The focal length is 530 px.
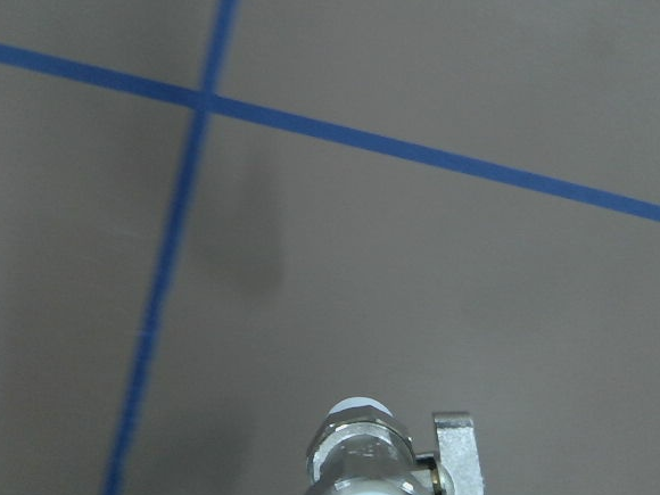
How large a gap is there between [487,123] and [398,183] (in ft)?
0.209

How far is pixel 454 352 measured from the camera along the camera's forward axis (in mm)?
331

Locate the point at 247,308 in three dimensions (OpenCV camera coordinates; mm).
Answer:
(-49, 36, 313)

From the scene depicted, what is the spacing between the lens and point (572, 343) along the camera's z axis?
1.111 ft

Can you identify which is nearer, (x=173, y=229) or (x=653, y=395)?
(x=173, y=229)

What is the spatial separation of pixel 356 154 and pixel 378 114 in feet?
0.085

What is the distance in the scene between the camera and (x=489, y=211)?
0.321 metres

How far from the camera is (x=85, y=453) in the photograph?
0.315m

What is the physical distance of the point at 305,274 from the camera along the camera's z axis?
1.030 feet

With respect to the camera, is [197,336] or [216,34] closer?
[216,34]

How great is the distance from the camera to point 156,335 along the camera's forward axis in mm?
310

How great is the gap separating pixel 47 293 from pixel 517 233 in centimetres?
27.8

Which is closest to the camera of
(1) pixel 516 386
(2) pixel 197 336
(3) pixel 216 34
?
(3) pixel 216 34

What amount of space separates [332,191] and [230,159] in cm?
6.1

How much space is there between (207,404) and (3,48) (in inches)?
8.93

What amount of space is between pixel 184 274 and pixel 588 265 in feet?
0.816

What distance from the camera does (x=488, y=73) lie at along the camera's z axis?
30.9 cm

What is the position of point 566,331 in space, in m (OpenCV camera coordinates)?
(0.151, 0.054, 0.337)

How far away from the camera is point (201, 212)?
0.302m

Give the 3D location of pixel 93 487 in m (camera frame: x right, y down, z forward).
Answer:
(-0.142, 0.145, 0.318)

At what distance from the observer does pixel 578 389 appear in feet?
1.128

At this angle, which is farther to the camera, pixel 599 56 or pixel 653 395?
pixel 653 395

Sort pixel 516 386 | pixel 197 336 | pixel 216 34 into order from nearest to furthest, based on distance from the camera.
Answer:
pixel 216 34 < pixel 197 336 < pixel 516 386
